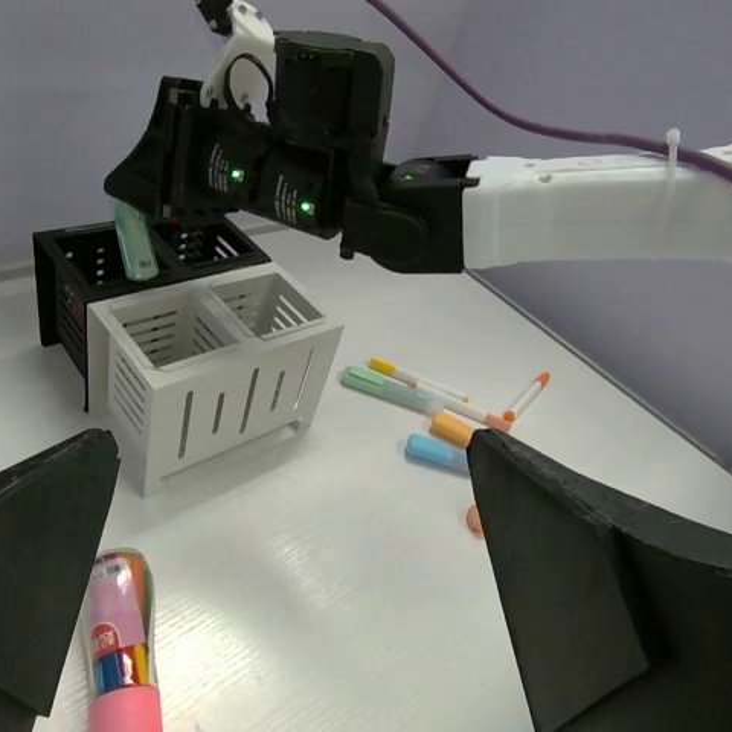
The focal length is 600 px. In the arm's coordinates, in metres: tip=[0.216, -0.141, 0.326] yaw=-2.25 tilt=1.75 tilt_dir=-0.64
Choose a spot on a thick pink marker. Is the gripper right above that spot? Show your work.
Thick pink marker: pixel (121, 654)
Where the gripper would land: below the picture
Gap right in the picture ≈ -0.050 m
Gap up in the picture ≈ 0.065 m
Picture right, in the arm's axes = (cos(yaw), sin(yaw)) = (cos(-2.25), sin(-2.25)) = (-0.628, -0.778)
Picture up, in the arm's axes = (-sin(yaw), cos(yaw)) = (0.778, -0.628)
Move = gap right × picture right + gap up × picture up = -0.050 × (-0.628, -0.778) + 0.065 × (0.778, -0.628) = (0.082, -0.002) m
Target = tip + move = (0.216, -0.141) + (0.082, -0.002) = (0.298, -0.143) m
Length of the move = √(0.082² + (-0.002)²) = 0.082 m
Lined up (within 0.02 m)? 0.082 ≥ 0.02, so no
